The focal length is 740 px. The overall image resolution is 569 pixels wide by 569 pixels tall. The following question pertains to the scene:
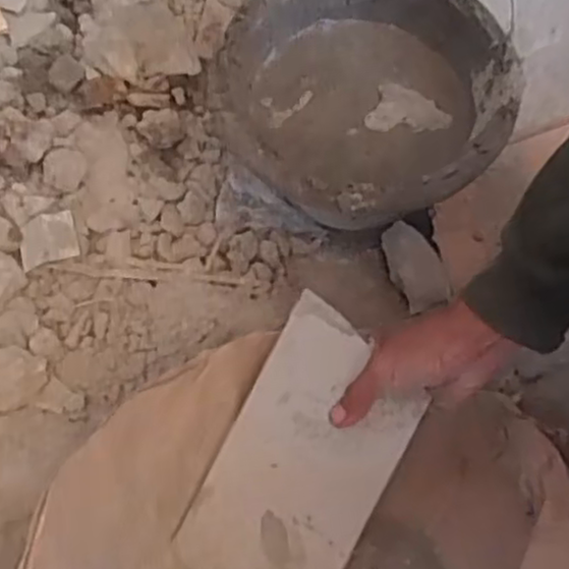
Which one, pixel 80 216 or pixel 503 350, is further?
pixel 80 216

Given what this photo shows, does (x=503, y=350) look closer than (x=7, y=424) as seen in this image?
Yes

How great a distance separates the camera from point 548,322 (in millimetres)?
494

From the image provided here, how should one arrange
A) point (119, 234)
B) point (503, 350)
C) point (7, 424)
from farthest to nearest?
point (119, 234)
point (7, 424)
point (503, 350)

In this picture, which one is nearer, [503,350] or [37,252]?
[503,350]

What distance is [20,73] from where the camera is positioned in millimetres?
740

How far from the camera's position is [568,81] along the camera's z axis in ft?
2.384

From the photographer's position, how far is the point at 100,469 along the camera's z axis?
535 mm

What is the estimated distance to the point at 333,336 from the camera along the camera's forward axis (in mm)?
583

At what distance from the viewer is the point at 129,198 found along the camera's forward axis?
71.9cm

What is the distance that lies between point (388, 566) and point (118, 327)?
11.97 inches

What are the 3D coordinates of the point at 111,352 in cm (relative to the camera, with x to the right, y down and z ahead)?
(-15.1, 5.8, 66.5)

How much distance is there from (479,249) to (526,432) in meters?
0.197

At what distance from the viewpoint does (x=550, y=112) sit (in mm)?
722

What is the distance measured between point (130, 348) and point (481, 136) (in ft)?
1.158

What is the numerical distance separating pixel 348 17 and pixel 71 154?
29.4 centimetres

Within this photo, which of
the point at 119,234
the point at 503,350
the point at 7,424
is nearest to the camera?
the point at 503,350

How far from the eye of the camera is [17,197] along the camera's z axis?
27.61 inches

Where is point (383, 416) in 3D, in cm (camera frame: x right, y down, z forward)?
(7.5, 9.8, 57.0)

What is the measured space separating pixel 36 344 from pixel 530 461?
0.412 m

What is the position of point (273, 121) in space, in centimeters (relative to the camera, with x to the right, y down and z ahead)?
(-1.0, -14.7, 65.4)

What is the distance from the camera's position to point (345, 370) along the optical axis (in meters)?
0.580

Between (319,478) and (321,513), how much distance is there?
26 mm
